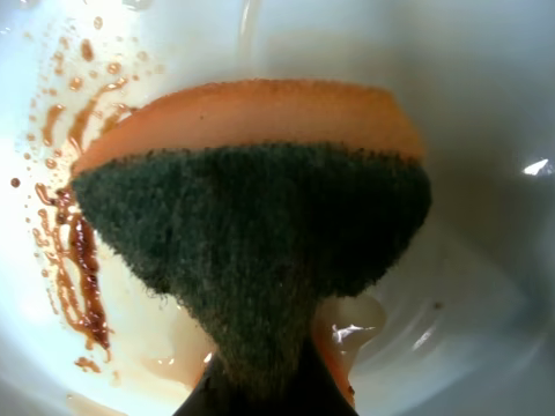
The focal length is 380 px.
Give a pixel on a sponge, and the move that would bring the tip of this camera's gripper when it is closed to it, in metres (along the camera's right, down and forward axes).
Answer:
[258, 220], offset (0.000, -0.032, -0.034)

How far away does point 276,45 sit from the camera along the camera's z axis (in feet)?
0.24

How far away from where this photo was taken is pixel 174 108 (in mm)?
72

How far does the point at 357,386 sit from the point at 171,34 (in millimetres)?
107

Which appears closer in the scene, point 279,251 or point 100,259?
point 279,251

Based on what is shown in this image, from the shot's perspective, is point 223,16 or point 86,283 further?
point 86,283

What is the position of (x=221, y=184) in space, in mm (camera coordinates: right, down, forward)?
(-9, -4, 60)

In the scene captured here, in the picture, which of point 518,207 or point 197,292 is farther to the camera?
point 518,207

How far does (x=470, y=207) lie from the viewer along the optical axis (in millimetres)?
90

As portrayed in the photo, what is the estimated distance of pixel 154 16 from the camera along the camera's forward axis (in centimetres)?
7.1

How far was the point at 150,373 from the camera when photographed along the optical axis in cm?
10.7

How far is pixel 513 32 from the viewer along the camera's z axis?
7.3 cm

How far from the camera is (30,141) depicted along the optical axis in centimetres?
7.9

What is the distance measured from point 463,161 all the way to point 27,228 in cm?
10.3

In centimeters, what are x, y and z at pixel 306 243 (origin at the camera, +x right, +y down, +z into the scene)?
(0.5, 0.6, 6.3)

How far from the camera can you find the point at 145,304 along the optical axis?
0.10m

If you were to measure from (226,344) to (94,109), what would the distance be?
0.05 meters

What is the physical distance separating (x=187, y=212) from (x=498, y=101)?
0.223 feet
